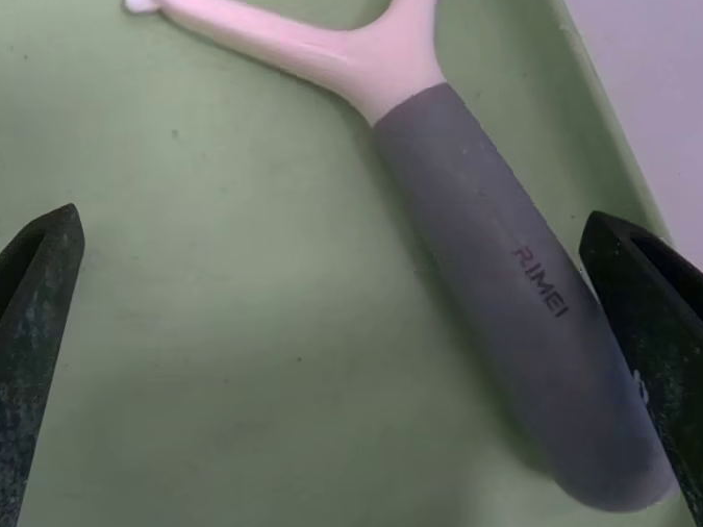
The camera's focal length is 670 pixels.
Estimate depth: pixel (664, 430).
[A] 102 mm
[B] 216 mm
A
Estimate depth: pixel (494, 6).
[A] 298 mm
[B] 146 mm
B
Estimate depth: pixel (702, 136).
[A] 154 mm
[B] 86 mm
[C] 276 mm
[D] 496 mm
A
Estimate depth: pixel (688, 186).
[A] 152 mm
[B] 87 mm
A
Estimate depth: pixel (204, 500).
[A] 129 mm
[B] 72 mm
A
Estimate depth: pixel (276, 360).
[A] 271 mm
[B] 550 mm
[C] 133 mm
C
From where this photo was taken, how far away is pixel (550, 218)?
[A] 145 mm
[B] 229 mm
A
